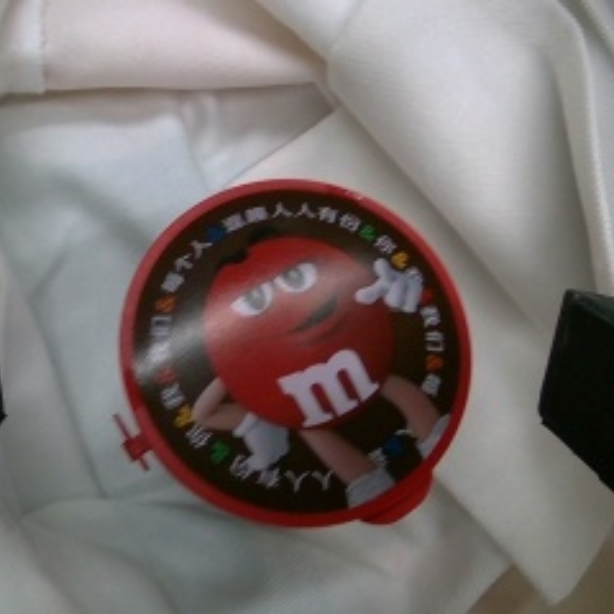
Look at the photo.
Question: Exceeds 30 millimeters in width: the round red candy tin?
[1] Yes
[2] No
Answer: [1]

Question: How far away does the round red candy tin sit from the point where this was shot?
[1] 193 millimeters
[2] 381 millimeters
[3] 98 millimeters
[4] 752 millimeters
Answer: [3]

